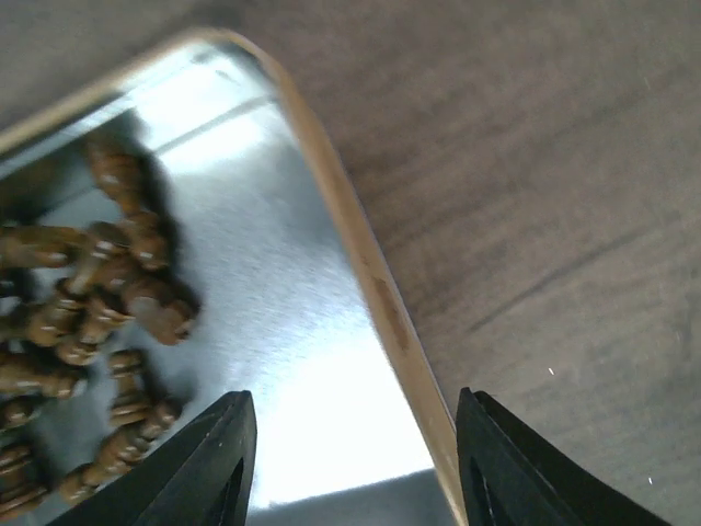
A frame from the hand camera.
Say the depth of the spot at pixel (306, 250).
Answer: 16.0cm
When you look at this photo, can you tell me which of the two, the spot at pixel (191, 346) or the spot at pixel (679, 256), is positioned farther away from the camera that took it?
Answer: the spot at pixel (191, 346)
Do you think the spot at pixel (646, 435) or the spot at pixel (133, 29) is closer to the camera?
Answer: the spot at pixel (646, 435)
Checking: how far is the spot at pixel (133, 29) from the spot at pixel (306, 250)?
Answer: 11.5cm
